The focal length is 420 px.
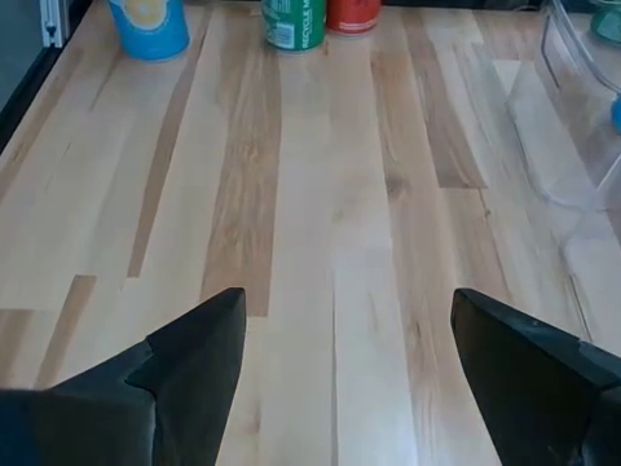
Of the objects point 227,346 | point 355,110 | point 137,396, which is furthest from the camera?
point 355,110

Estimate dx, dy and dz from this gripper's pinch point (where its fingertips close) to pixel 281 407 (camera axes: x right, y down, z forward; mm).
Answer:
(-27, 80, 130)

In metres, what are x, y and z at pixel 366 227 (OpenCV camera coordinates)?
(0.042, -0.004, 0.315)

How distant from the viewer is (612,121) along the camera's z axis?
0.384 m

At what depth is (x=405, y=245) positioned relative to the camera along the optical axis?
30.7cm

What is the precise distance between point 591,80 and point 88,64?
52.0 centimetres

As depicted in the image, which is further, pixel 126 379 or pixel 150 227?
pixel 150 227

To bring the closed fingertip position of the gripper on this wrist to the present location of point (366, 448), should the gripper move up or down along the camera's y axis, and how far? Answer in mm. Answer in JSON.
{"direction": "down", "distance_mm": 99}

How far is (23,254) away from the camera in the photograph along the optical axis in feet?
0.958

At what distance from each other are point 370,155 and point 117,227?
0.210m

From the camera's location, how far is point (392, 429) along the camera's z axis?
0.766 ft

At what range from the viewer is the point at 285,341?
262mm

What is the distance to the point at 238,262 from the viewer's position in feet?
0.965

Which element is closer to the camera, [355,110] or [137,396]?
[137,396]

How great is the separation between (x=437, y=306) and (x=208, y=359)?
0.750ft

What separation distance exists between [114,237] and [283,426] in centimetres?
17.9

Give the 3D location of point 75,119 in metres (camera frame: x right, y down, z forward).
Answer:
(-0.211, -0.102, 0.375)

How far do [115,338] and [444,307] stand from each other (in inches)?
8.35

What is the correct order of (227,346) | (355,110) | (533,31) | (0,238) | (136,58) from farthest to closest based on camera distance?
(533,31) → (136,58) → (355,110) → (0,238) → (227,346)

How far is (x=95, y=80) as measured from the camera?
16.08 inches

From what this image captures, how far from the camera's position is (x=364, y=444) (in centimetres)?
22.8

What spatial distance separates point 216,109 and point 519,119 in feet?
0.932

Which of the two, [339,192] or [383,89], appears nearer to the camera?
[339,192]

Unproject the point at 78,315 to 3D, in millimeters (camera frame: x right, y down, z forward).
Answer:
(-150, 53, 267)

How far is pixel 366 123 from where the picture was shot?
384 millimetres

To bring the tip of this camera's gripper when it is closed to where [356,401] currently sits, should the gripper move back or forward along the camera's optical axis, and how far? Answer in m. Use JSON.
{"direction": "forward", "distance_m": 0.133}

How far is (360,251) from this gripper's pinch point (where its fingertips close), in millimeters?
195
